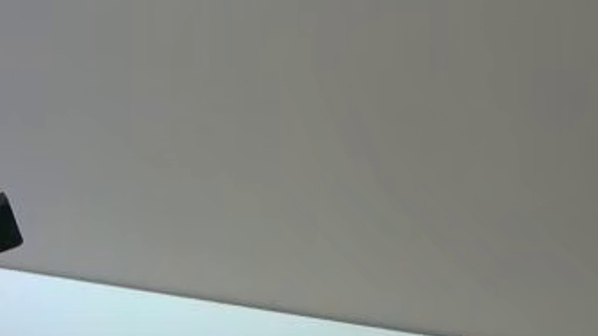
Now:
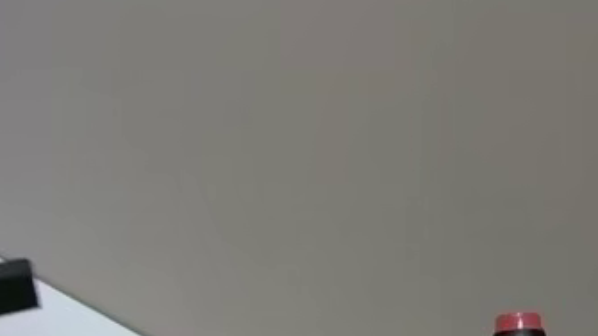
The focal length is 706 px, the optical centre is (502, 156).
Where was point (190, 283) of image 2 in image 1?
[113, 214]
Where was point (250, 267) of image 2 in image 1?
[165, 177]
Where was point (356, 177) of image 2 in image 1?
[236, 58]
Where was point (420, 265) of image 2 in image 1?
[308, 118]
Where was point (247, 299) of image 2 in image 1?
[169, 209]
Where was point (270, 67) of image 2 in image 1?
out of view
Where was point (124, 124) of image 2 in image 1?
[16, 82]
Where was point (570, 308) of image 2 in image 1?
[436, 109]
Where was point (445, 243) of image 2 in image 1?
[324, 90]
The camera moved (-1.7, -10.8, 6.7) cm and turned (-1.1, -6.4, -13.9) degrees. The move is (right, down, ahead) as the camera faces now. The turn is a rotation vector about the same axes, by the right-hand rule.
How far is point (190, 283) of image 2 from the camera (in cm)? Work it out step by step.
Match in image 1: (113, 214)
Lens distortion: small
With the camera's turn undone = (113, 214) rotated by (1.1, 6.4, 13.9) degrees = (209, 117)
Disparity in y = 117 − 283 = -166 px
Pixels from centre = 117 − 156 = -39 px
Depth = (focal length × move down − pixels from centre × move ahead) ÷ disparity = (706 × (-10.8) − (-39) × 6.7) ÷ (-166) = (-7624.8 − (-261.3)) ÷ (-166) = -7363.5 ÷ (-166) = 44.4 cm
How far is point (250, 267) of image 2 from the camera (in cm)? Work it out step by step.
Match in image 1: (165, 177)
Lens distortion: small
With the camera's turn undone = (165, 177) rotated by (1.1, 6.4, 13.9) degrees = (263, 94)
Disparity in y = 94 − 267 = -173 px
Pixels from centre = 94 − 156 = -62 px
Depth = (focal length × move down − pixels from centre × move ahead) ÷ disparity = (706 × (-10.8) − (-62) × 6.7) ÷ (-173) = (-7624.8 − (-415.4)) ÷ (-173) = -7209.4 ÷ (-173) = 41.7 cm
